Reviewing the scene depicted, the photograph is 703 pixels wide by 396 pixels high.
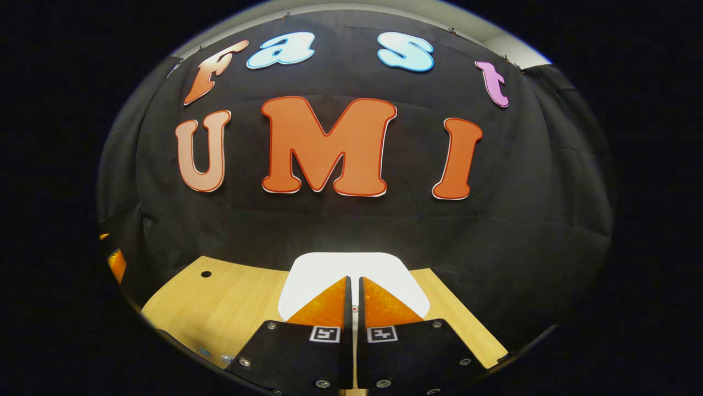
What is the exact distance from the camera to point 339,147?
1.445ft

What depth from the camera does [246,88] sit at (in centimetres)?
34.7

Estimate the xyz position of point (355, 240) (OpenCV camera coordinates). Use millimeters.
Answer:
(9, 142, 565)

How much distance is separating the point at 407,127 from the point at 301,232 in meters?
0.487

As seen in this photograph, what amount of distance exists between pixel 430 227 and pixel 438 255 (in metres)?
0.171

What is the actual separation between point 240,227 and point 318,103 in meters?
0.535

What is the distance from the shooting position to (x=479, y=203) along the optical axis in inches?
20.70

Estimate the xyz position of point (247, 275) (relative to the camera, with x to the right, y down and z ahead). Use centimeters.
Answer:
(-43.1, 33.7, 56.6)

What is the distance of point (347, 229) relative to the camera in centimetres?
54.8

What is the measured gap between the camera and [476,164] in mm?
467

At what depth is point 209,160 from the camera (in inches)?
16.67

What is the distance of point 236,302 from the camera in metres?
0.410

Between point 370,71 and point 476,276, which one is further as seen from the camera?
point 476,276

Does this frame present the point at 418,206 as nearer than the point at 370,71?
No

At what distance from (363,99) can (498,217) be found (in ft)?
2.205

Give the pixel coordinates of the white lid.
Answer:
[329,269]

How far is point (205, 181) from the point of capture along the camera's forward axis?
448mm
